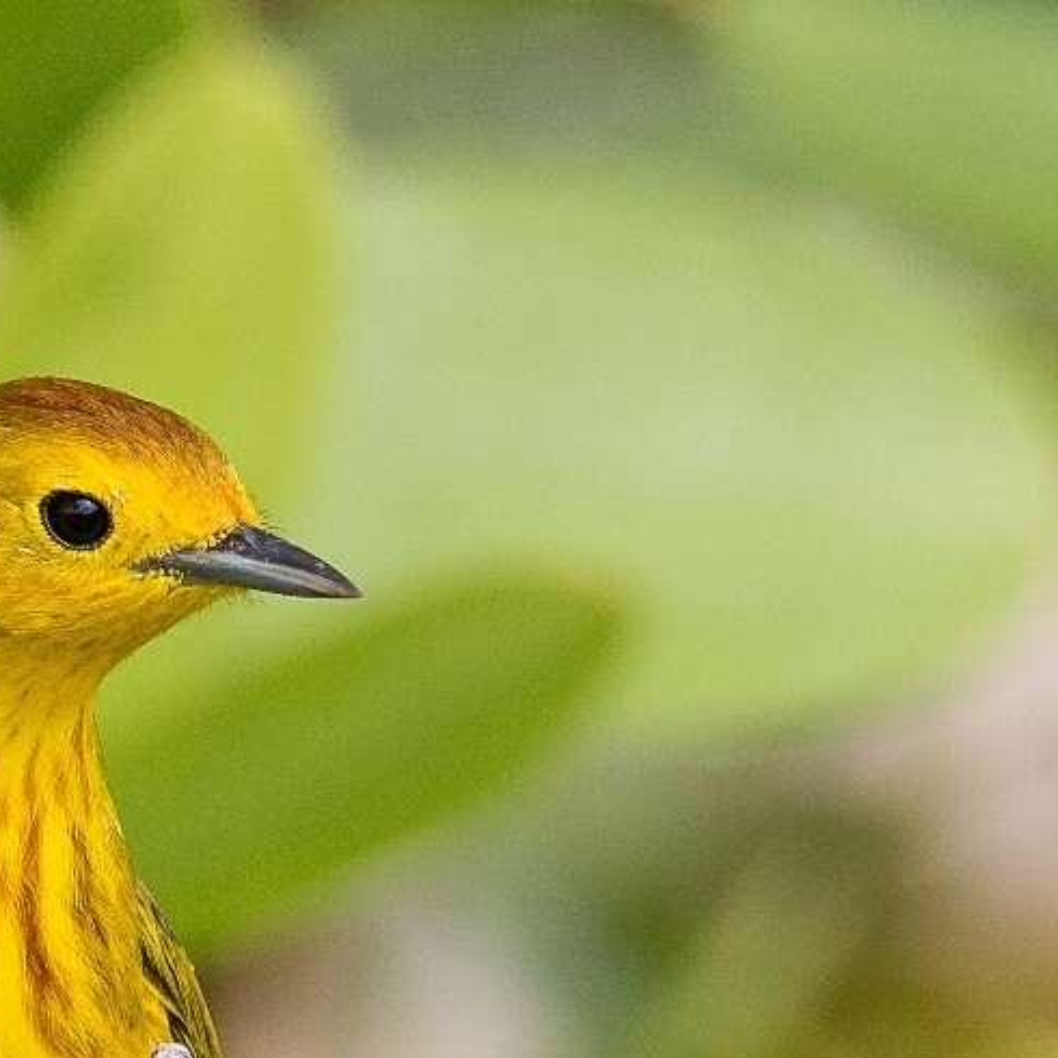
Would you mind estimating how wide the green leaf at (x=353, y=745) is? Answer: 0.8 inches
